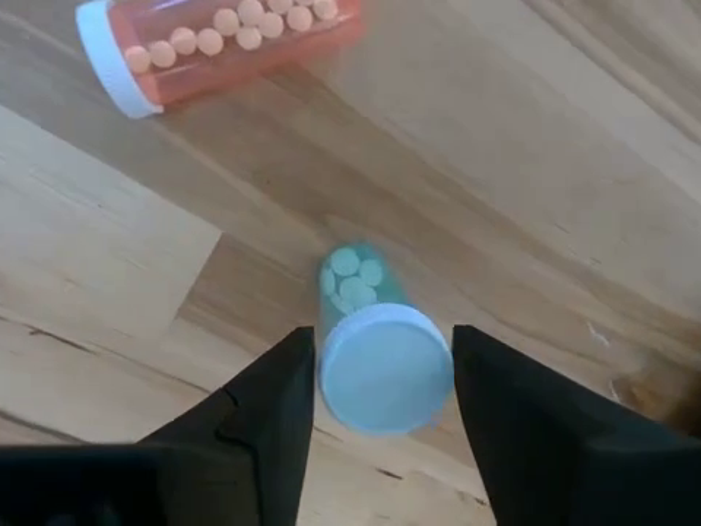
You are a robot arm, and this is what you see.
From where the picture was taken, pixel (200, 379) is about 16 centimeters away.
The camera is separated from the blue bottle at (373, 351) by 9 centimeters.
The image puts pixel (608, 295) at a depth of 17 centimeters.
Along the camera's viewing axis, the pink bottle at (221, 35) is 13 centimeters out.
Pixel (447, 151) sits 14 centimeters from the camera.
